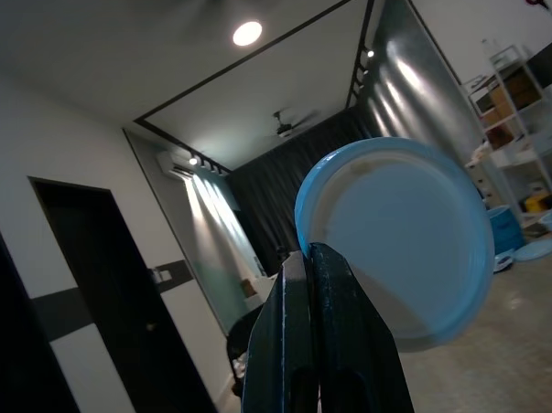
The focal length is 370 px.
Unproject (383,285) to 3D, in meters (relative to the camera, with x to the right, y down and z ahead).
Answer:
(0.036, 0.026, 0.124)

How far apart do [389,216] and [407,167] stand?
20 mm

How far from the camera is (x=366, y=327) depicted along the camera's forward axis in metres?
0.072

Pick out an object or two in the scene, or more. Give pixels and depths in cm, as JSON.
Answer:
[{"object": "round lid", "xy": [401, 243], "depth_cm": 12.9}]

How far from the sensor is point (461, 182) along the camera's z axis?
13.2 centimetres

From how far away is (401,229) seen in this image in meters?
0.130

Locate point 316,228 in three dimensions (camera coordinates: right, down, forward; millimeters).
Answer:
(13, 7, 123)

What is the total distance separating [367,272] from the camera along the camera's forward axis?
124mm

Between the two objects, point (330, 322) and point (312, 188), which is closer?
point (330, 322)

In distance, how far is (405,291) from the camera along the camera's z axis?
0.405ft

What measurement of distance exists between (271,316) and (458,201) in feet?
0.288

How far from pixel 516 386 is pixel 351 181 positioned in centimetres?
32.4

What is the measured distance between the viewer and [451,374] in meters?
0.400

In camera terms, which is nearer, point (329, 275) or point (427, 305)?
point (329, 275)

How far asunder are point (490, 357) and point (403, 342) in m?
0.349

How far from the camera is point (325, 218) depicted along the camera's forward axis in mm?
126

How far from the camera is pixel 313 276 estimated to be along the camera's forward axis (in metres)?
0.092

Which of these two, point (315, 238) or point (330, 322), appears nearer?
point (330, 322)
